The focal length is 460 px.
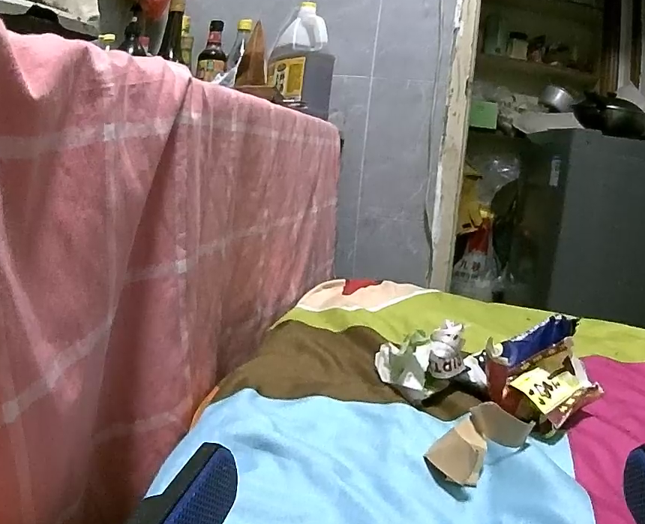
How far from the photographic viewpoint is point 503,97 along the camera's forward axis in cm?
197.8

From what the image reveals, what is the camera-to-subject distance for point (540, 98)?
195.2 cm

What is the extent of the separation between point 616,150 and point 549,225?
0.32 meters

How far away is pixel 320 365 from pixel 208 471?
0.28m

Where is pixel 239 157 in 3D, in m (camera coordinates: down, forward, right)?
(-0.099, 0.426, -0.081)

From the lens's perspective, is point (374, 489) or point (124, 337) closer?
point (374, 489)

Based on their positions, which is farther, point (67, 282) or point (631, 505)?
point (67, 282)

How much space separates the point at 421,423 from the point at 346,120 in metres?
0.75

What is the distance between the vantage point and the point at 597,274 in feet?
3.93

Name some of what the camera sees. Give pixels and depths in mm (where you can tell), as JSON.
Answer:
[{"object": "glossy torn snack packet", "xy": [540, 385], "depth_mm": 281}, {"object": "pink checked cloth", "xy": [11, 231]}, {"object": "crumpled white wrapper", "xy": [424, 362], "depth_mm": 302}]

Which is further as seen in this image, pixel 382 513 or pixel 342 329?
pixel 342 329

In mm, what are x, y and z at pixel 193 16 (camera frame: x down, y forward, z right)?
(-572, 943, -328)

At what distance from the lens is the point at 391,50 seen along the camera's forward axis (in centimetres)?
87.9

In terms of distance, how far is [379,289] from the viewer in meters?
0.58

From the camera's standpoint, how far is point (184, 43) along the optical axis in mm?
845

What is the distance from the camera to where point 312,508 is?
8.66 inches

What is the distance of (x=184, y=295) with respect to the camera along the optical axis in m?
0.34

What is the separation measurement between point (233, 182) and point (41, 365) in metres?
0.26
